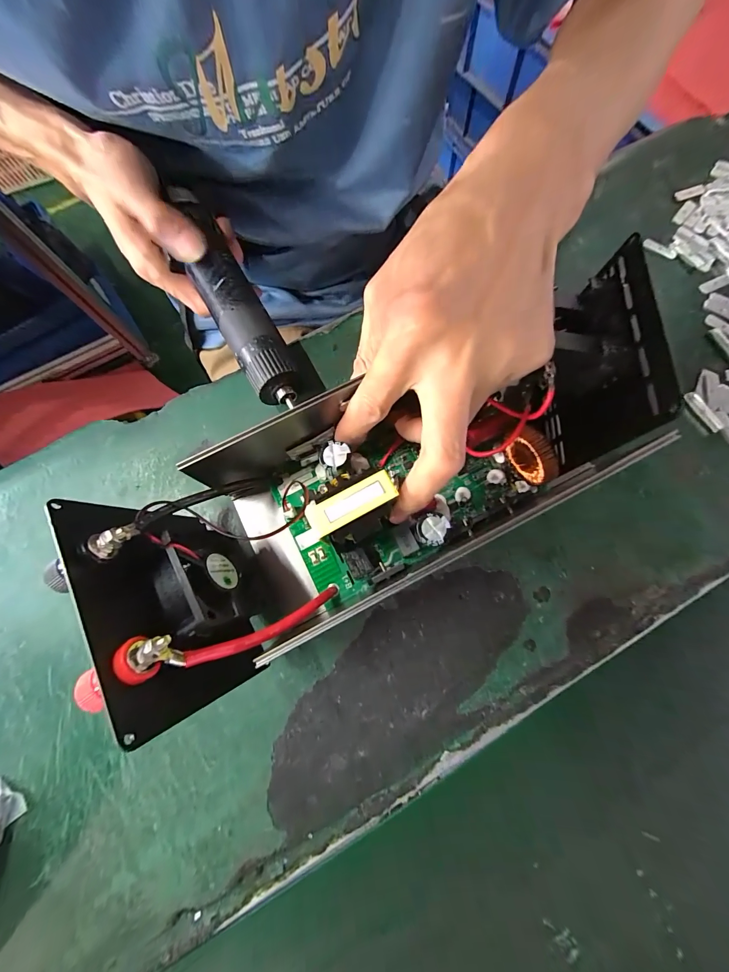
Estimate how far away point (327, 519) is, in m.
0.12
